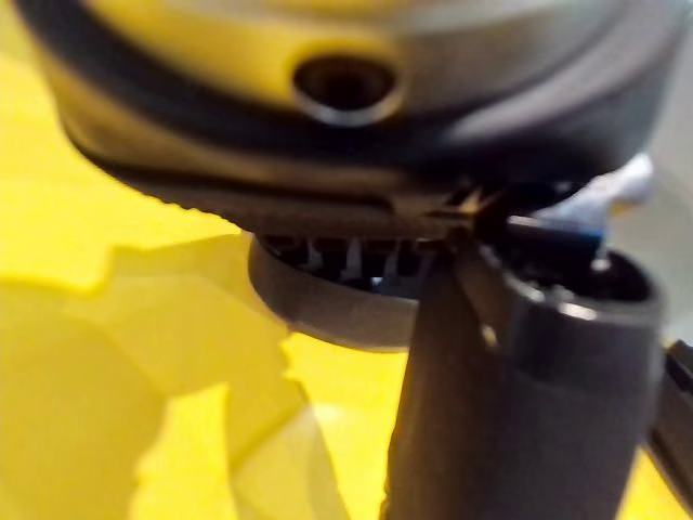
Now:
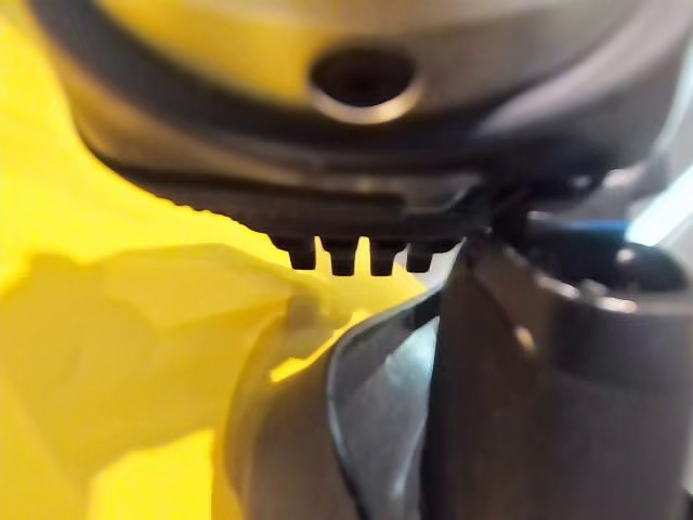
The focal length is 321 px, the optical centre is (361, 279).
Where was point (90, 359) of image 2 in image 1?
[129, 273]
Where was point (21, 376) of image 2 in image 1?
[89, 292]
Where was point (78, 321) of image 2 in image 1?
[107, 250]
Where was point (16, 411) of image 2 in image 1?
[99, 312]
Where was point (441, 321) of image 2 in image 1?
on the gripper
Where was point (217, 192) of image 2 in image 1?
on the gripper
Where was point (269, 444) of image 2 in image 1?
[268, 300]
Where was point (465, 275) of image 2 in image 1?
on the gripper
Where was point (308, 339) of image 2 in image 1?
hidden
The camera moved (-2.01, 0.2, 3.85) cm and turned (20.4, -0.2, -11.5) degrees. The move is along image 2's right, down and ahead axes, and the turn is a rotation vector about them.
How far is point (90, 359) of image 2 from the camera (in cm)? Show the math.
Match in image 1: (129, 273)
Lens distortion: small
With the camera's turn undone = (129, 273) rotated by (-20.4, 0.2, 11.5) degrees = (118, 341)
Shift in x = 118 − 90 = 28 px
Pixels from centre = 118 − 361 = -243 px
Depth = (focal length × move right − pixels from centre × move ahead) ÷ shift = (321 × (-2.01) − (-243) × 3.85) ÷ 28 = (-645.21 − (-935.55)) ÷ 28 = 290.34 ÷ 28 = 10.4 cm
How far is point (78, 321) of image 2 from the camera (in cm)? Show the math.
Match in image 1: (107, 250)
Lens distortion: small
With the camera's turn undone = (107, 250) rotated by (-20.4, 0.2, 11.5) degrees = (107, 314)
Shift in x = 107 − 78 = 29 px
Pixels from centre = 107 − 361 = -254 px
Depth = (focal length × move right − pixels from centre × move ahead) ÷ shift = (321 × (-2.01) − (-254) × 3.85) ÷ 29 = (-645.21 − (-977.9)) ÷ 29 = 332.69 ÷ 29 = 11.5 cm
